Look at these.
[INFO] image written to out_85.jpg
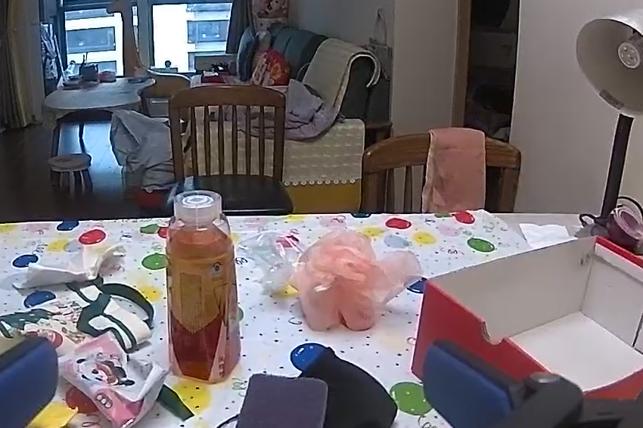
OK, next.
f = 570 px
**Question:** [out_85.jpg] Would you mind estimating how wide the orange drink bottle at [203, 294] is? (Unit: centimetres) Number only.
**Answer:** 6.4

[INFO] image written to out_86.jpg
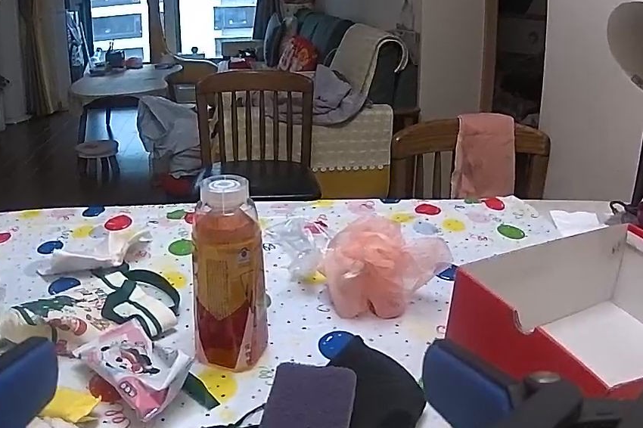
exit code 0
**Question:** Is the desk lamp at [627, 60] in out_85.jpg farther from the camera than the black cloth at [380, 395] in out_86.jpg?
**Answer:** yep

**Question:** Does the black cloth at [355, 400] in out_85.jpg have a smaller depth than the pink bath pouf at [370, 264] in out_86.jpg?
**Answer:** yep

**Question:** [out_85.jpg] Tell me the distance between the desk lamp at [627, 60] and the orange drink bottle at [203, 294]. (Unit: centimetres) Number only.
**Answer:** 58.3

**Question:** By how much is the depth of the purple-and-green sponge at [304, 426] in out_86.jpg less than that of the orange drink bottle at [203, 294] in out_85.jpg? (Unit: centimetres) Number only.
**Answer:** 9.5

